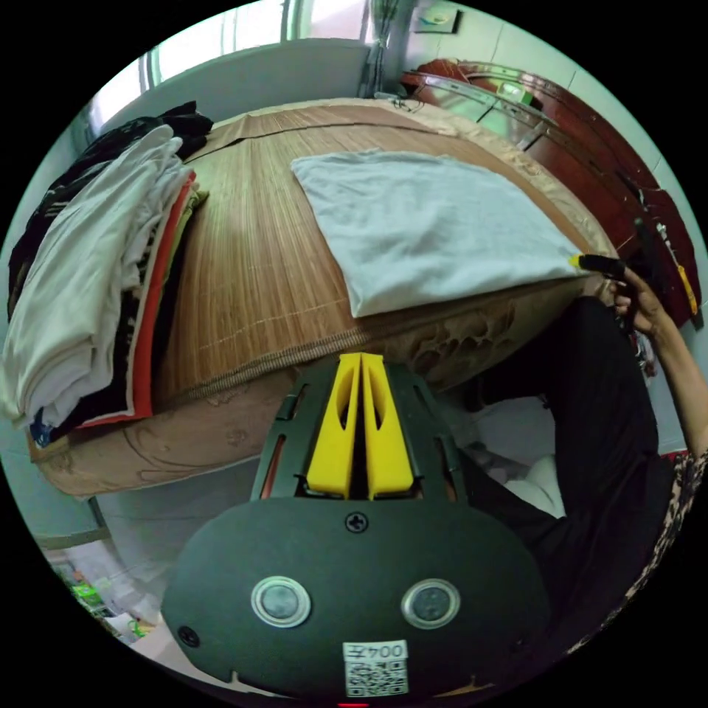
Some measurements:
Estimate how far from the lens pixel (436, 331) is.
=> 27.6 cm, roughly.
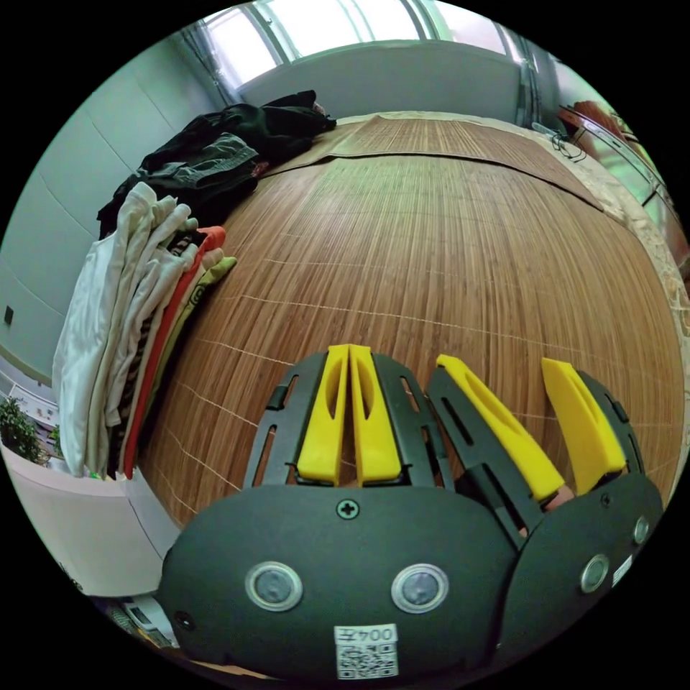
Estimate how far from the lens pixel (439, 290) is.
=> 24.7 cm, roughly.
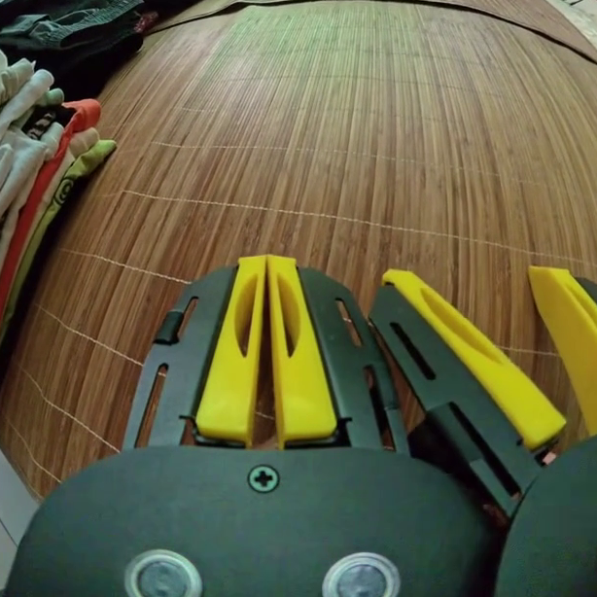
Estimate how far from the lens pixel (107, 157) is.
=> 33.4 cm, roughly.
